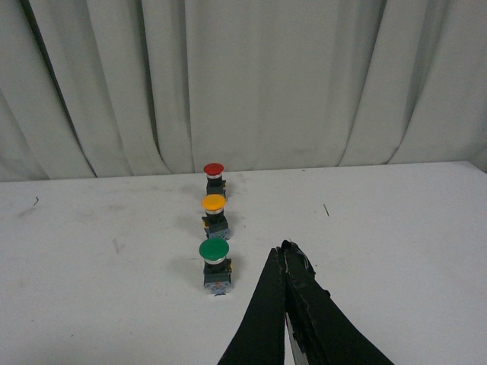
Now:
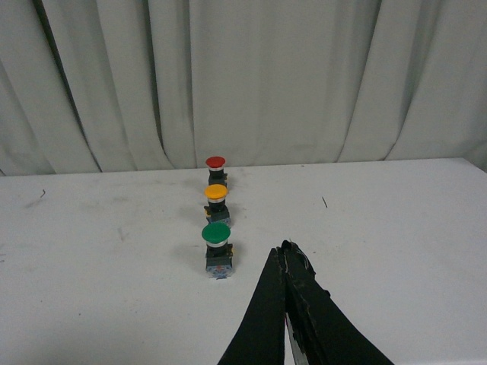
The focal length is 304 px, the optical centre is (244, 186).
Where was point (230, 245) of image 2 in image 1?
[229, 261]
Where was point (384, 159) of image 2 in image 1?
[387, 163]
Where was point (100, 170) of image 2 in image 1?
[95, 176]
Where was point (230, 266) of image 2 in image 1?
[228, 282]
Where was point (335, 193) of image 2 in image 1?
[337, 200]
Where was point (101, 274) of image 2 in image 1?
[95, 289]
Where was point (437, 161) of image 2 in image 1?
[442, 165]
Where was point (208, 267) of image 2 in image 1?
[206, 283]
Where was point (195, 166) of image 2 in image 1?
[193, 171]
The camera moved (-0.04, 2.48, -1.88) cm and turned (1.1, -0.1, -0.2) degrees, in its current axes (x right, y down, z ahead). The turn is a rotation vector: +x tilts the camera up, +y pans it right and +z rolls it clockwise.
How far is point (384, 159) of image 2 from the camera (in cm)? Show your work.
In image 1: (387, 163)
Lens distortion: small
Without the rotation = (387, 163) rotated by (-1.1, 0.1, 0.2) degrees = (388, 169)
Disparity in y = 169 - 159 = 10 px
Pixels from centre = 169 - 186 = -17 px
Depth = (focal length * move down - pixels from centre * move ahead) / disparity = (304 * 2.48 - (-17) * (-1.88)) / 10 = (753.92 - 31.96) / 10 = 721.96 / 10 = 72.2 cm
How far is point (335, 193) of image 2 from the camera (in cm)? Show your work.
In image 1: (337, 200)
Lens distortion: small
Without the rotation = (337, 200) rotated by (-1.1, 0.1, 0.2) degrees = (338, 206)
Disparity in y = 206 - 193 = 13 px
Pixels from centre = 206 - 186 = 20 px
Depth = (focal length * move down - pixels from centre * move ahead) / disparity = (304 * 2.48 - 20 * (-1.88)) / 13 = (753.92 - (-37.6)) / 13 = 791.52 / 13 = 60.9 cm
